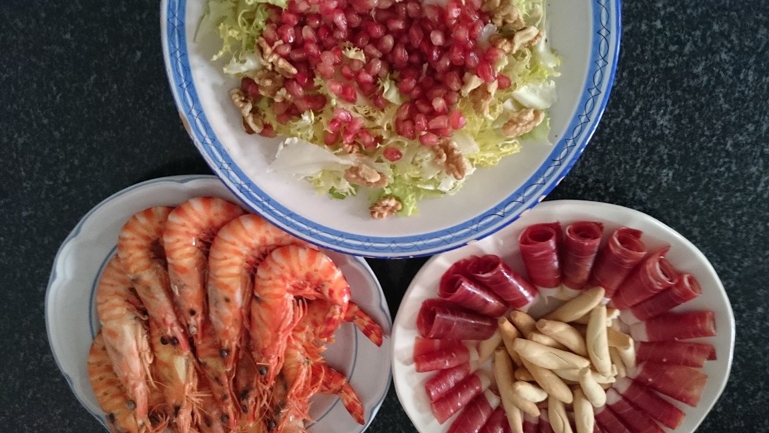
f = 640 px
<question>Depth of the cooked shrimp seen at 125,332 from the viewer, in centimetres? Number only.</question>
<answer>42.5</answer>
<question>what is distance of the cured ham slice seen at 675,327 to the camera
[centimetres] Number only.</question>
<answer>40.3</answer>
<question>Checking: how far is the surface at 315,156 from my camera right now, in centimetres? Number only.</question>
<answer>35.8</answer>
<question>The surface at 470,145 is less than 65 cm from camera, true? (Y/N)</question>
<answer>Y</answer>
<question>Quick one: depth of the surface at 350,34, in centimetres? Number only.</question>
<answer>35.6</answer>
<question>Estimate depth: the surface at 372,38. [centimetres] Number only.</question>
<answer>35.4</answer>
